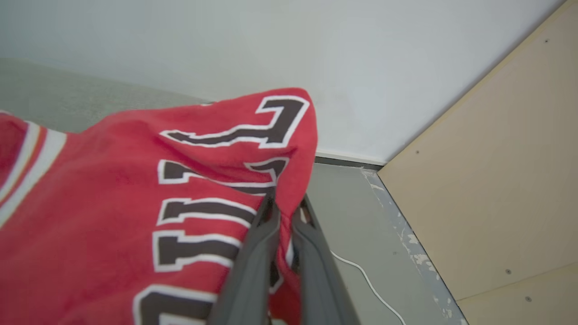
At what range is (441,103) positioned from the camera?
60.5 cm

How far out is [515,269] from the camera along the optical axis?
0.466 metres

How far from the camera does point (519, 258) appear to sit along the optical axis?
1.512 ft

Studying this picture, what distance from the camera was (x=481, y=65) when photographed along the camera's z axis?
52.3 centimetres

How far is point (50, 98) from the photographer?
216 millimetres

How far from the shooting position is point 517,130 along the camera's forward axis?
1.592ft

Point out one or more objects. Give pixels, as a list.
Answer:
- white cord [364, 275]
- tan panel [496, 180]
- garment [113, 203]
- grey floor [352, 203]

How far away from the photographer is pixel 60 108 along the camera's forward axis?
0.212m
